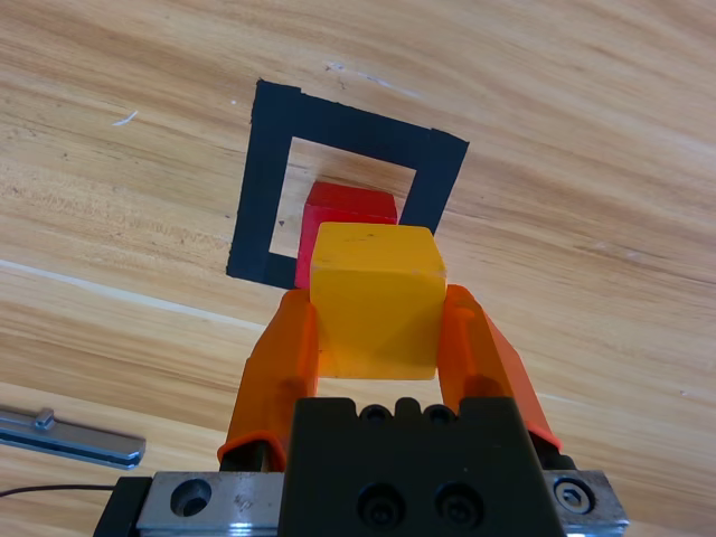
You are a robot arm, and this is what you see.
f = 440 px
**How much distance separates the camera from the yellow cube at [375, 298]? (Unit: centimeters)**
13.3 centimeters, roughly.

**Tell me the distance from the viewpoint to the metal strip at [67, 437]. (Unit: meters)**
The depth is 0.287 meters.

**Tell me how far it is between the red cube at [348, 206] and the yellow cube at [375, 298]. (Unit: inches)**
Best guess: 2.7 inches.

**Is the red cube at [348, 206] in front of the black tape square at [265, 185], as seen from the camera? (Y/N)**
Y

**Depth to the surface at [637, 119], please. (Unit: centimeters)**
20.2 centimeters, roughly.

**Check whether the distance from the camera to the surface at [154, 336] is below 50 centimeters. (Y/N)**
Y

